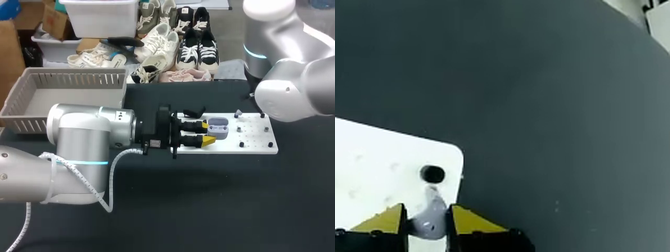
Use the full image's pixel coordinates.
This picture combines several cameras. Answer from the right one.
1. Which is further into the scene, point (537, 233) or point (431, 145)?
Point (537, 233).
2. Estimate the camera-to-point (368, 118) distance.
14.5 centimeters.
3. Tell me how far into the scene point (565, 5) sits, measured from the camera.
24.0 centimeters.
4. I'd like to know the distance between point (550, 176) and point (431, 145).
9.8 centimeters.
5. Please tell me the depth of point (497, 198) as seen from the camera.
18.3 centimeters.
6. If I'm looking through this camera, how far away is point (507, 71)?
19.6 centimeters.
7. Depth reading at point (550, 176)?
20.7 centimeters.
